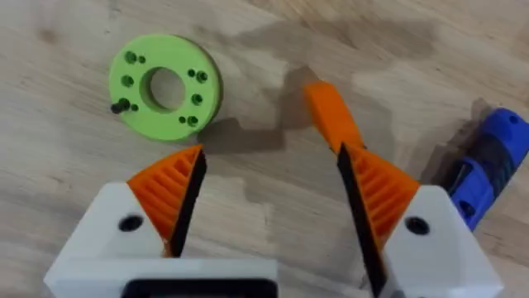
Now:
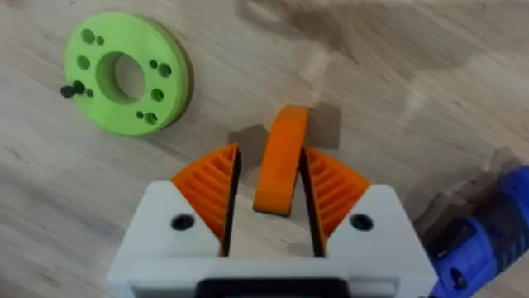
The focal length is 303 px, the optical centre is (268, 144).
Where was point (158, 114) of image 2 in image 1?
[198, 116]
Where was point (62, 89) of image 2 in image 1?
[112, 107]
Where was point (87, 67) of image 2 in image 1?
[131, 84]
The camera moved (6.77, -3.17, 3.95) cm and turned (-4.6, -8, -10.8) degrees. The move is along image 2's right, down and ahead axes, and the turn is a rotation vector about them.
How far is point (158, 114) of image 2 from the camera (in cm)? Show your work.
Same point in image 1: (198, 116)
Lens distortion: small
With the camera's turn undone = (198, 116) rotated by (4.6, 8, 10.8) degrees = (249, 84)
Shift in x = 249 − 158 = 91 px
Pixels from centre = 249 − 268 = -19 px
Depth = (focal length × move right − pixels from centre × move ahead) / shift = (303 × 6.77 − (-19) × 3.95) / 91 = (2051.31 − (-75.05)) / 91 = 2126.36 / 91 = 23.4 cm
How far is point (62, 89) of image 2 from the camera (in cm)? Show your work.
Same point in image 1: (112, 107)
Lens distortion: small
With the camera's turn undone = (112, 107) rotated by (4.6, 8, 10.8) degrees = (171, 61)
Shift in x = 171 − 62 = 109 px
Pixels from centre = 171 − 268 = -97 px
Depth = (focal length × move right − pixels from centre × move ahead) / shift = (303 × 6.77 − (-97) × 3.95) / 109 = (2051.31 − (-383.15)) / 109 = 2434.46 / 109 = 22.3 cm
